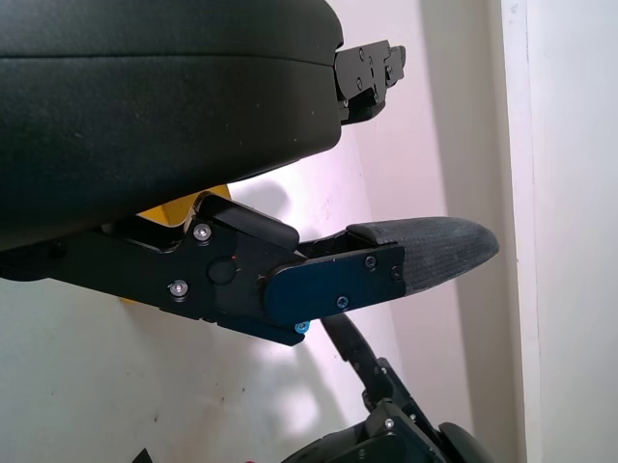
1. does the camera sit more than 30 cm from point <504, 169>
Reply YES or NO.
YES
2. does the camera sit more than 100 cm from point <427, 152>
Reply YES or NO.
NO
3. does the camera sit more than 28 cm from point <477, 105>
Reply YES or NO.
YES
